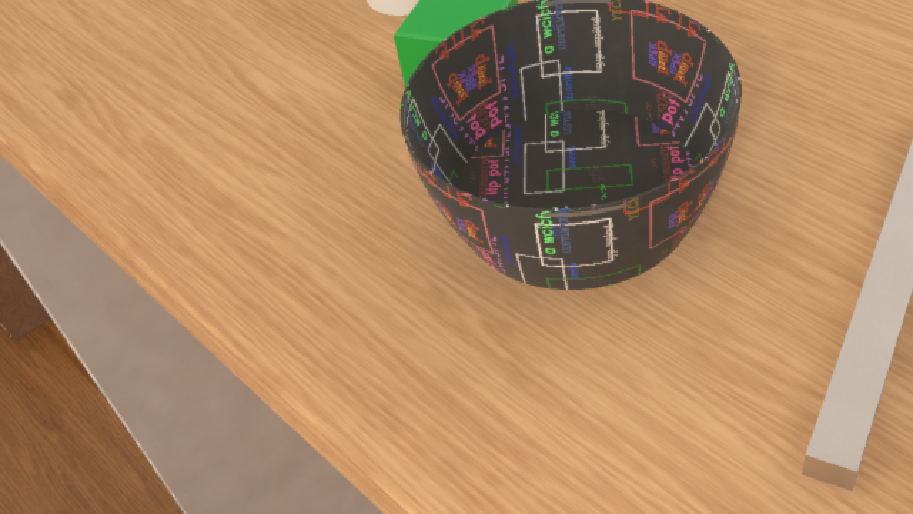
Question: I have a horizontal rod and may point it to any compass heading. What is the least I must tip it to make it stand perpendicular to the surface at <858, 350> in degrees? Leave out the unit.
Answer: 90

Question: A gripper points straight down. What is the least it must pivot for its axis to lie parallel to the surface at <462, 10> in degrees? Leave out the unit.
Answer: 90

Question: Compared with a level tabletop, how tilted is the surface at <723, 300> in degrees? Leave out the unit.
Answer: 0

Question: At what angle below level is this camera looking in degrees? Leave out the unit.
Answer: 46

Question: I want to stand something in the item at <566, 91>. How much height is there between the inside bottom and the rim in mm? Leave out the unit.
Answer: 51

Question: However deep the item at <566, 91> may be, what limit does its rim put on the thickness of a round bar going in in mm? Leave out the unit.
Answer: 126

